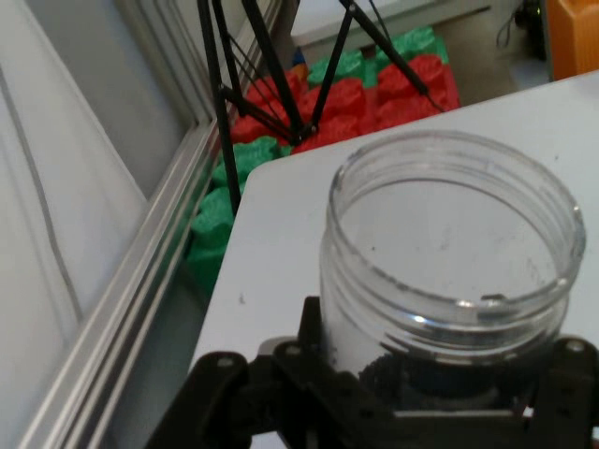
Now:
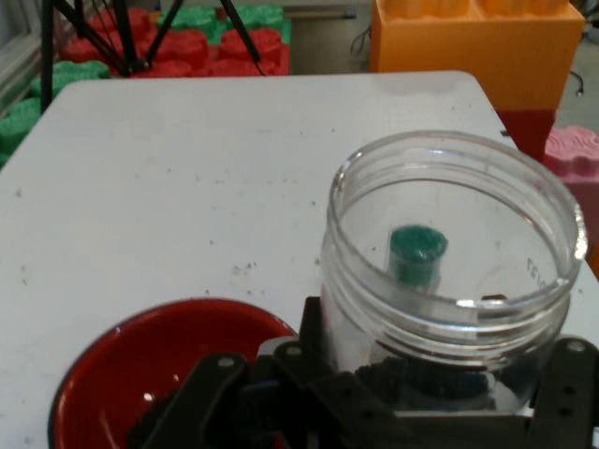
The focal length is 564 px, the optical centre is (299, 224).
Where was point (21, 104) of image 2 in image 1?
[209, 197]
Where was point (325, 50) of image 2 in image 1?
[468, 52]
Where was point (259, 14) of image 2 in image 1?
[409, 41]
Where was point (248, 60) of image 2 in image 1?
[414, 95]
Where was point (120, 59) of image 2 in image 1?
[287, 128]
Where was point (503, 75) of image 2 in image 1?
out of view
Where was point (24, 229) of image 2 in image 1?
[257, 341]
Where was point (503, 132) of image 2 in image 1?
out of view
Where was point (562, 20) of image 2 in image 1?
out of view
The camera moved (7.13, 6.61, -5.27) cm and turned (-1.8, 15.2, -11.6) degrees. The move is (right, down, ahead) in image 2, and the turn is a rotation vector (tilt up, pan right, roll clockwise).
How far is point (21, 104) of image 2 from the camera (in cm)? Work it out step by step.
Same point in image 1: (209, 197)
Lens distortion: small
With the camera's turn undone = (209, 197) rotated by (1.8, -15.2, 11.6) degrees = (55, 141)
Disparity in y = 141 − 104 = 37 px
Pixels from centre = 141 − 224 = -83 px
Depth = (focal length × move down − pixels from centre × move ahead) / disparity = (564 × 6.61 − (-83) × (-5.27)) / 37 = (3728.04 − 437.41) / 37 = 3290.63 / 37 = 88.9 cm
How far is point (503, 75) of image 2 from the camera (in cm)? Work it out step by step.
Same point in image 1: out of view, so can't triangulate
Estimated depth ≈ 88.9 cm
